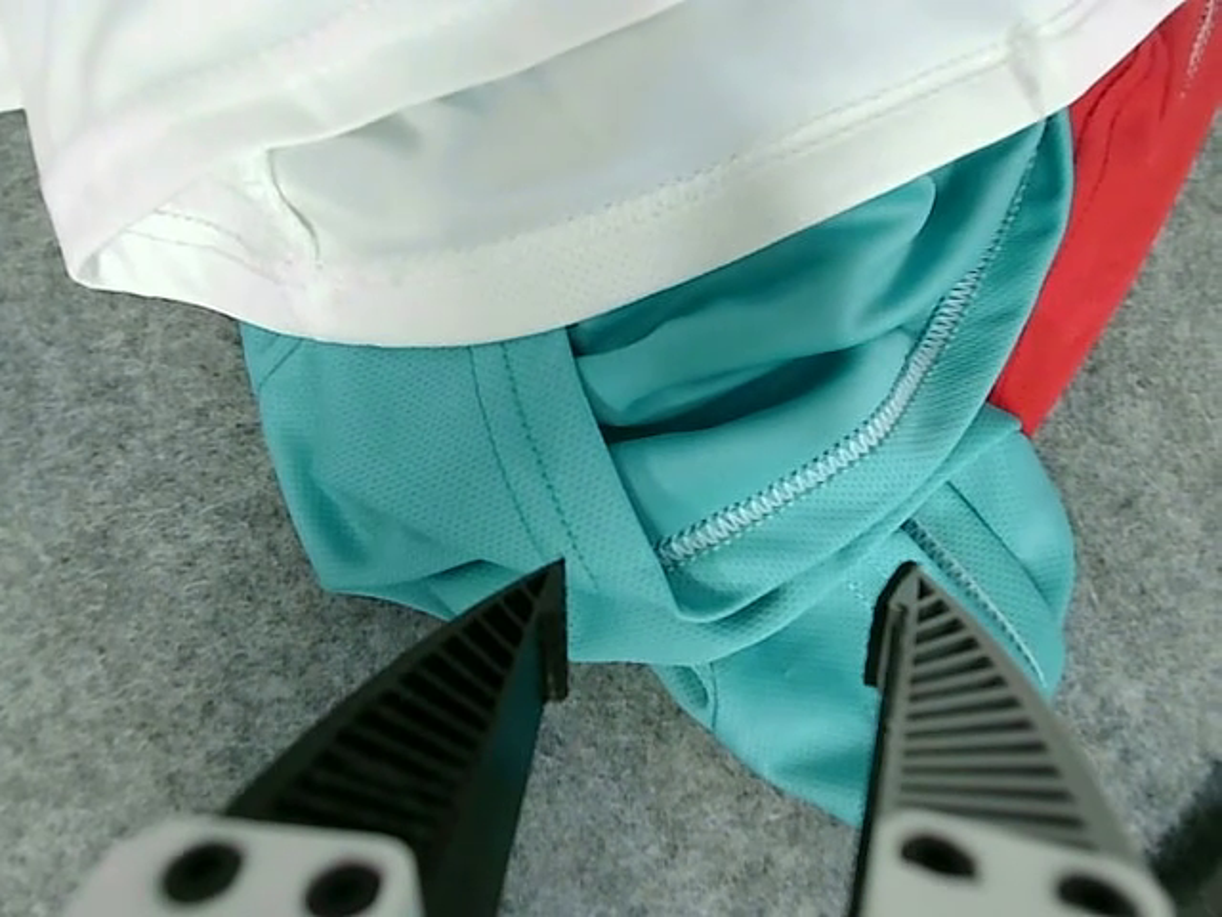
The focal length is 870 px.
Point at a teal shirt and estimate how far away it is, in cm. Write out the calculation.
Pixel: (764, 383)
Edge pixels: (670, 291), (802, 798)
Size in pixels = sqrt((802 - 670)**2 + (798 - 291)**2) = 524 px
Actual size ~ 10.2 cm
Depth = focal length * actual size / size in pixels = 870 * 10.2 / 524 = 16.9 cm
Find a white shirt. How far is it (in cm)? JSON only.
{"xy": [575, 134], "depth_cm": 13.7}
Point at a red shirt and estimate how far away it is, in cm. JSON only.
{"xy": [1127, 213], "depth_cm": 19.2}
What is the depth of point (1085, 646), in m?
0.203
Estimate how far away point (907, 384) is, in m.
0.162
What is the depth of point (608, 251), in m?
0.140
